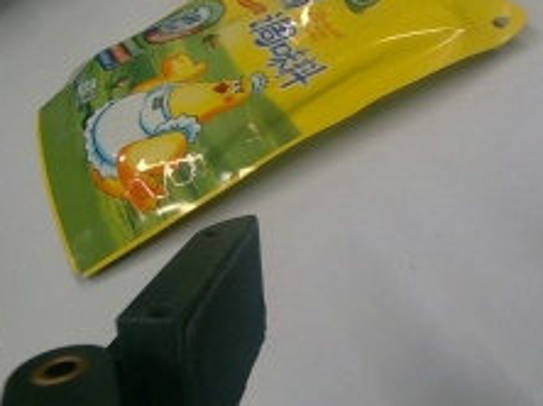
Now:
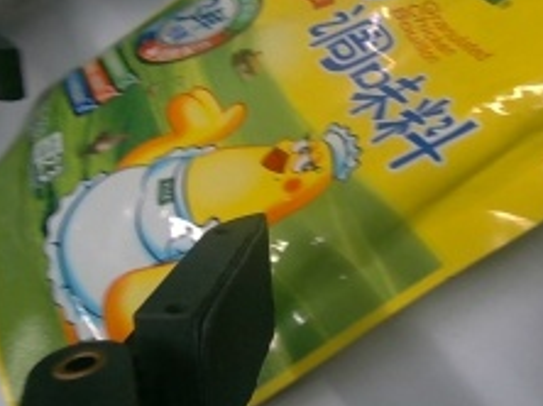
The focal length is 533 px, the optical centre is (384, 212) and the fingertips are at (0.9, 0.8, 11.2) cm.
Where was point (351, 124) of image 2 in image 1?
[265, 71]
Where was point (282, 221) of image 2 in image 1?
[220, 114]
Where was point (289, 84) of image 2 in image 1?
[234, 52]
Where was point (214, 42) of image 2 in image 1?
[192, 31]
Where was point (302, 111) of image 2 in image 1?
[239, 66]
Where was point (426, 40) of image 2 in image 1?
[315, 31]
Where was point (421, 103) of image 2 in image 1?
[304, 60]
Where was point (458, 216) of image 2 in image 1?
[313, 111]
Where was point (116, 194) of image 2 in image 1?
[128, 106]
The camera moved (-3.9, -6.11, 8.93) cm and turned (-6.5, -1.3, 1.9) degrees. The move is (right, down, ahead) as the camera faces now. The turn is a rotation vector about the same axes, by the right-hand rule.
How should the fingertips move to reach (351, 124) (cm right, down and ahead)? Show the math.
Same point in image 1: (265, 71)
Lens distortion: small
Without the rotation = (265, 71) rotated by (6.5, 1.3, -1.9) degrees = (268, 9)
Shift in y = 9 - 124 = -115 px
Pixels from centre = 9 - 212 = -203 px
Depth = (focal length · move down - pixels from centre · move ahead) / shift = (533 · (-6.11) - (-203) · 8.93) / (-115) = (-3256.63 - (-1812.79)) / (-115) = -1443.84 / (-115) = 12.6 cm
Right of the camera = (x - centre x) · depth / focal length = (351 - 384) · 12.6 / 533 = -0.8 cm
Down from the camera = (y - centre y) · depth / focal length = (124 - 212) · 12.6 / 533 = -2.1 cm
Offset = (right, down, depth) - fingertips = (-0.8, -2.1, 12.6) - (0.9, 0.8, 11.2) = (-1.7, -2.9, 1.4) cm
Between the fingers? no
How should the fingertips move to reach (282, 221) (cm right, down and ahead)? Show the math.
Same point in image 1: (220, 114)
Lens distortion: small
Without the rotation = (220, 114) rotated by (6.5, 1.3, -1.9) degrees = (225, 56)
Shift in y = 56 - 221 = -165 px
Pixels from centre = 56 - 212 = -156 px
Depth = (focal length · move down - pixels from centre · move ahead) / shift = (533 · (-6.11) - (-156) · 8.93) / (-165) = (-3256.63 - (-1393.08)) / (-165) = -1863.55 / (-165) = 11.3 cm
Right of the camera = (x - centre x) · depth / focal length = (282 - 384) · 11.3 / 533 = -2.2 cm
Down from the camera = (y - centre y) · depth / focal length = (221 - 212) · 11.3 / 533 = 0.2 cm
Offset = (right, down, depth) - fingertips = (-2.2, 0.2, 11.3) - (0.9, 0.8, 11.2) = (-3.1, -0.6, 0.1) cm
Between the fingers? maybe
